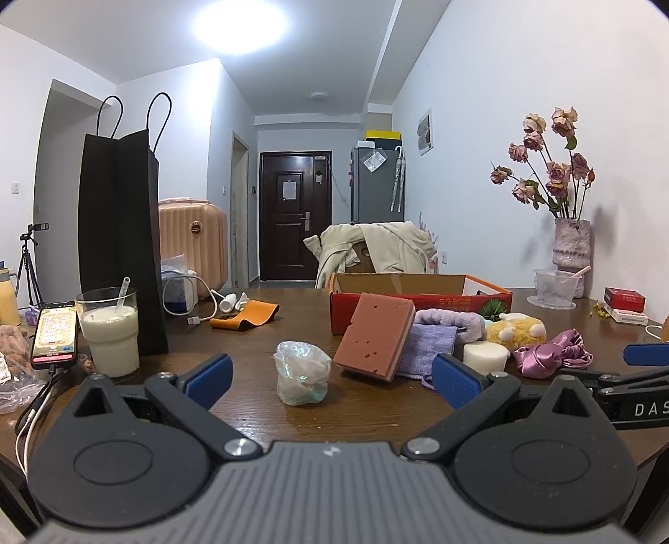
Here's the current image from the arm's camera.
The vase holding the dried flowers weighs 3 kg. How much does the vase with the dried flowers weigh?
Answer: The vase with the dried flowers weighs 3 kg.
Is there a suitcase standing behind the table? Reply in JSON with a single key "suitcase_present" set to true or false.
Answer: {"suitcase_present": true}
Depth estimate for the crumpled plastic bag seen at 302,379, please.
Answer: Roughly 0.3 m
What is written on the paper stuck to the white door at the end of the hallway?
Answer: The door at the end of the hallway is dark brown, not white, and the writing on its paper is too small to read.
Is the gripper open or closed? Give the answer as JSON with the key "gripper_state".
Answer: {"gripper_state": "open"}
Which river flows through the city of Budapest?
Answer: The Danube
